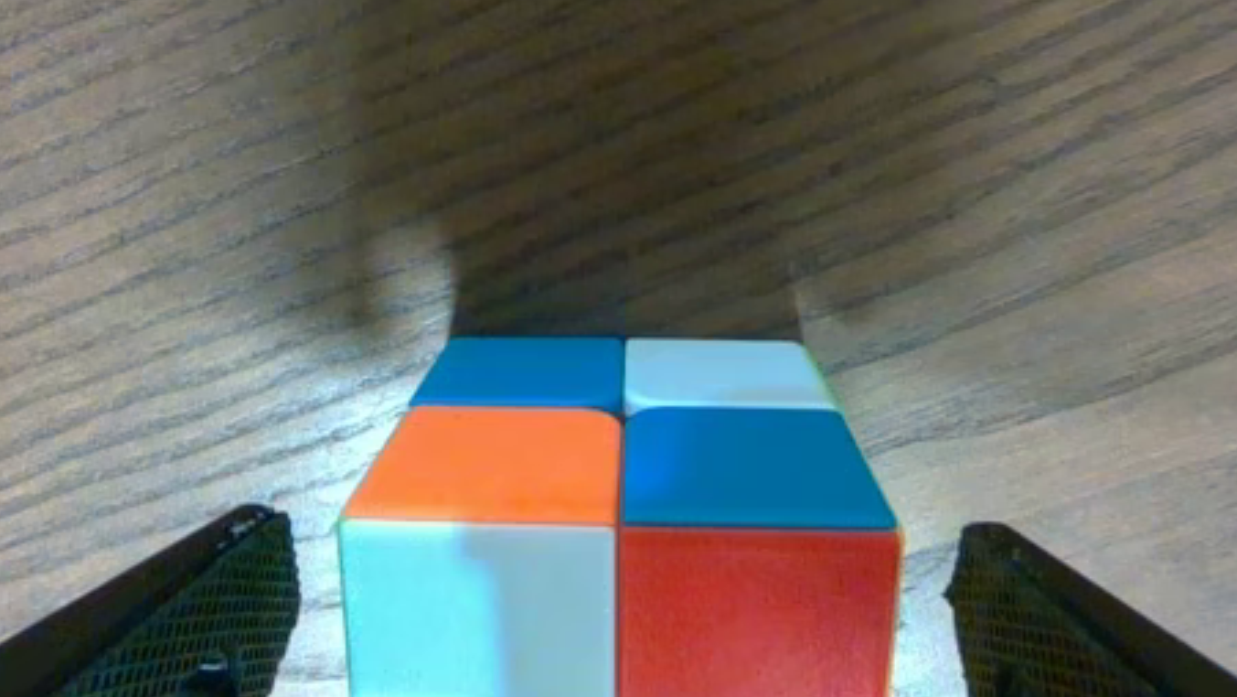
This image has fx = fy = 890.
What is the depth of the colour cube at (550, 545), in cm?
7.5
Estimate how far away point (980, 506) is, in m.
0.129
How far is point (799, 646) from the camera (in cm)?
7.5
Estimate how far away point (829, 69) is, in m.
0.116
